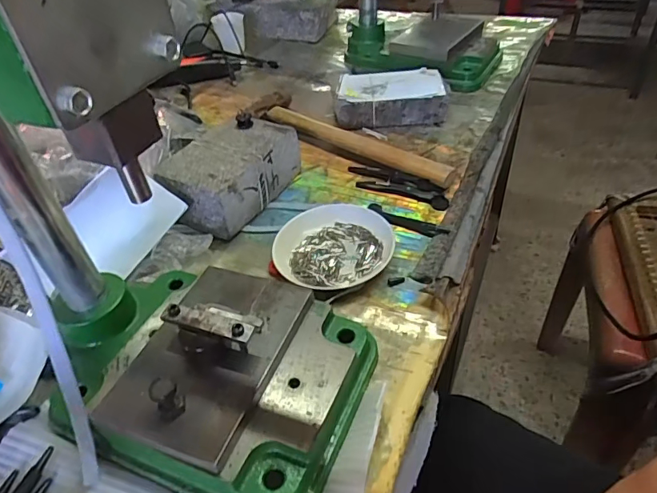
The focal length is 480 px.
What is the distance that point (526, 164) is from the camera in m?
1.348

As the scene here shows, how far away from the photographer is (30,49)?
0.169 meters

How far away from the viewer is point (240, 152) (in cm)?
52.3

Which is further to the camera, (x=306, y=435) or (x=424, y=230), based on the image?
(x=424, y=230)

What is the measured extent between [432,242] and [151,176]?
0.294 metres

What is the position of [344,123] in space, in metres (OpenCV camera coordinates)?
(0.022, -0.170, 0.666)

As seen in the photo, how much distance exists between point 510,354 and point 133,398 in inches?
32.74

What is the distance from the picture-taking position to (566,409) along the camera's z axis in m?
0.881

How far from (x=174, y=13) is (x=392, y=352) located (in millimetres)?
729

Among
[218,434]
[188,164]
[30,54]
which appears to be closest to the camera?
[30,54]

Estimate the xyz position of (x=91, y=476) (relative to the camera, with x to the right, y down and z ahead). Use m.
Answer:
(-0.160, 0.156, 0.327)

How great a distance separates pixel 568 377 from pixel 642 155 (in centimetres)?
75.5

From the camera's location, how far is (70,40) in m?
0.183

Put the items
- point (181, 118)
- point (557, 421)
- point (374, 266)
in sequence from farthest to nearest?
point (557, 421)
point (181, 118)
point (374, 266)

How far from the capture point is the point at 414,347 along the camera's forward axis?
0.398 m

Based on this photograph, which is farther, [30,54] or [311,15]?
[311,15]

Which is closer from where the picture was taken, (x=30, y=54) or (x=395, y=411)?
(x=30, y=54)

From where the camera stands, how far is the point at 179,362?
34.6cm

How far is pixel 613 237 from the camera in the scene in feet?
2.149

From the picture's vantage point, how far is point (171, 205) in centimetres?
48.1

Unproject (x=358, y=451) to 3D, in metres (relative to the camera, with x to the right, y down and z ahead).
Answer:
(0.020, 0.137, 0.321)

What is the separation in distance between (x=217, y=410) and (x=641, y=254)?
564 mm

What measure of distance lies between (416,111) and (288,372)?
421 millimetres
